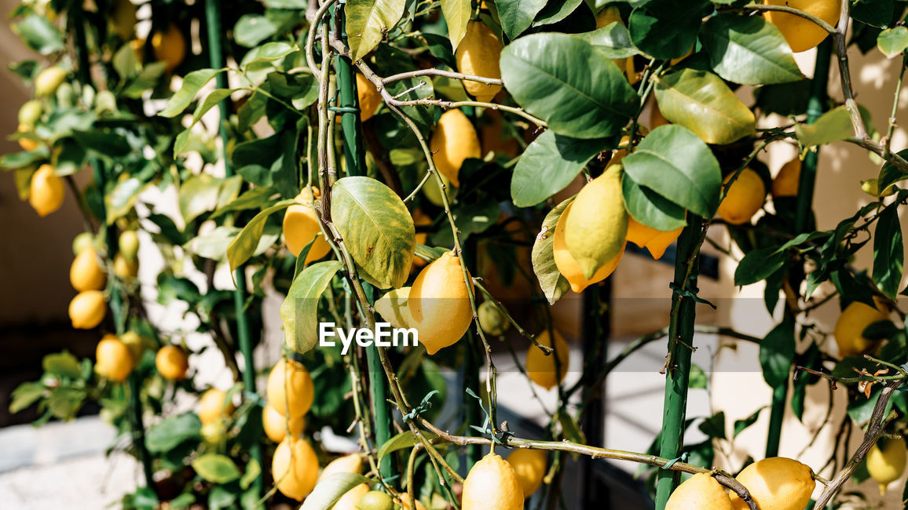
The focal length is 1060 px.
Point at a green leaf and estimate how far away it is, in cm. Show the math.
Position in the image: (568, 85)
Endpoints: (503, 49), (627, 118)
Span in the image = sqrt((627 - 503)^2 + (118 - 49)^2) = 142 px
Physical span: about 10.1 cm
Depth = focal length * physical span / span in the image = 1060 * 10.1 / 142 = 75.4 cm
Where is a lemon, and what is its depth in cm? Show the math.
Position in the image: (440, 303)
Endpoints: (435, 351), (444, 253)
Span in the image = sqrt((444 - 435)^2 + (351 - 253)^2) = 98 px
Physical span: about 8.4 cm
Depth = focal length * physical span / span in the image = 1060 * 8.4 / 98 = 90.9 cm
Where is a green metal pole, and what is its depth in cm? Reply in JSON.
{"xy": [672, 428], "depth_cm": 89.4}
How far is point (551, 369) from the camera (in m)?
1.302
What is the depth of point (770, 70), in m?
0.763
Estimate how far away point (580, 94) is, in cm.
75.4
